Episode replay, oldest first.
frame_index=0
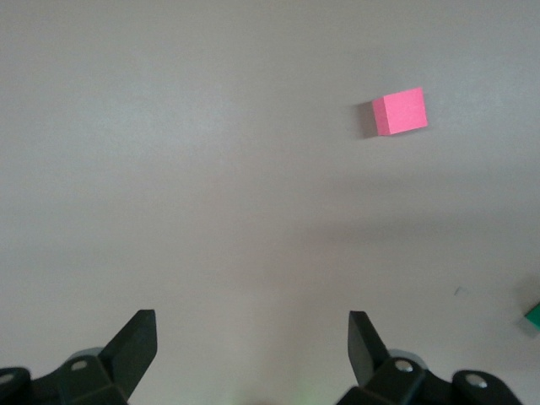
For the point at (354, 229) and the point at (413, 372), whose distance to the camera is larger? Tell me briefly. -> the point at (354, 229)
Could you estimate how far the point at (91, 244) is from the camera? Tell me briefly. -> Somewhere near 60.6 centimetres.
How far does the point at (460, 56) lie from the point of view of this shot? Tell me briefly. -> Its depth is about 53.7 centimetres.
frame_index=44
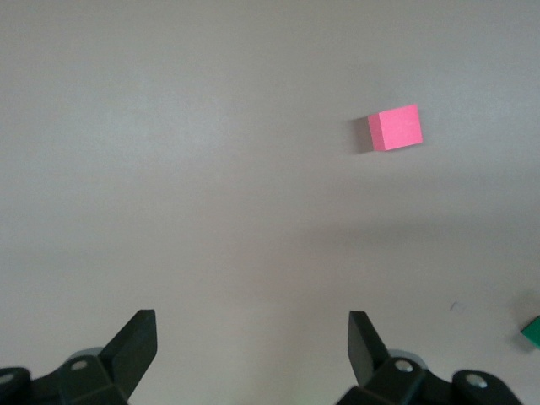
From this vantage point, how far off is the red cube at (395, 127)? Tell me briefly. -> The camera is 49.9 centimetres from the red cube at (395, 127).
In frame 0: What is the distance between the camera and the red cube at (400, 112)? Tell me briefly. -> Approximately 49.8 centimetres.
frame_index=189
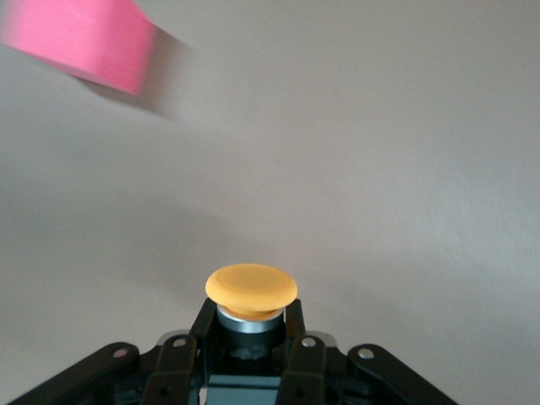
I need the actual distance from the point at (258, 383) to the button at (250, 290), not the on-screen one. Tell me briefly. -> Somewhere around 3.2 centimetres.
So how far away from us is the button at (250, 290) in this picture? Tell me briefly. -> About 12.2 centimetres from the camera.
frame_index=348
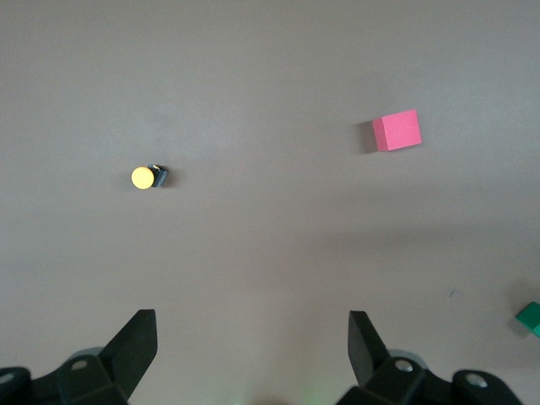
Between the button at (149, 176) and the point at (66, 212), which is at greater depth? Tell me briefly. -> Probably the point at (66, 212).
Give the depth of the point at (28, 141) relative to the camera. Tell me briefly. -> The point at (28, 141) sits about 64.0 centimetres away.
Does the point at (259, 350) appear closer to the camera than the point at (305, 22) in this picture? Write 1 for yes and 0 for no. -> 0
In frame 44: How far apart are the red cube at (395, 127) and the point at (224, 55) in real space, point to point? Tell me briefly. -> The distance is about 30.0 centimetres.
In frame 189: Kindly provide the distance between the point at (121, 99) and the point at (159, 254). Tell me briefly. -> About 13.0 centimetres apart.
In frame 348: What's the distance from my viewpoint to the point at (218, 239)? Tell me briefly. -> I'd estimate 66.3 centimetres.
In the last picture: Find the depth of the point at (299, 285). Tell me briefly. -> Roughly 67.4 centimetres.
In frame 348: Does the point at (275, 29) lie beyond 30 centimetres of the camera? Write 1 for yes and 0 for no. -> 1
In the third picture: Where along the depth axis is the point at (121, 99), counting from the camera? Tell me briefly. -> Around 26.2 centimetres.
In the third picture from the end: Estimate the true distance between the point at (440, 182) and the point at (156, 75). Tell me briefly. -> It's about 52.3 centimetres.
